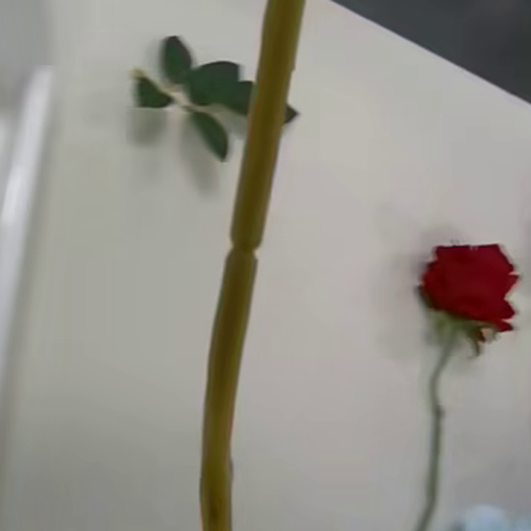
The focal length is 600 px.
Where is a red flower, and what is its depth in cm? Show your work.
Pixel: (478, 284)
Endpoints: (421, 292), (509, 292)
Span in pixels = 509 - 421 = 88 px
Actual span ≈ 7.0 cm
Distance = focal length × actual span / span in pixels = 600 × 7.0 / 88 = 47.7 cm
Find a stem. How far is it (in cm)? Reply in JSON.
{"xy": [436, 443], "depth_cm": 48.6}
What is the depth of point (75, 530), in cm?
33.4
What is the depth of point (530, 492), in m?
0.529
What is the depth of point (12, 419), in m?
0.332
